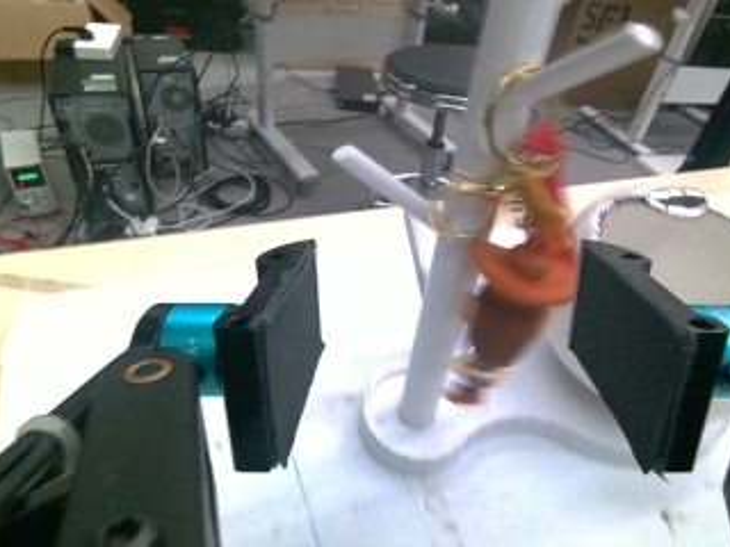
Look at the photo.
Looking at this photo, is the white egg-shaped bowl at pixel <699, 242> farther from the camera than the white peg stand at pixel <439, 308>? yes
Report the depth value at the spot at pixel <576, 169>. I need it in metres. 1.914
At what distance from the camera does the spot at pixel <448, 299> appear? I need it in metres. 0.201
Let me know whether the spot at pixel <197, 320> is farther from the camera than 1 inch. yes
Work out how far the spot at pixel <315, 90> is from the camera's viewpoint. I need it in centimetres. 219.2
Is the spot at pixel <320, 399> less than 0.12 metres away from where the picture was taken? no
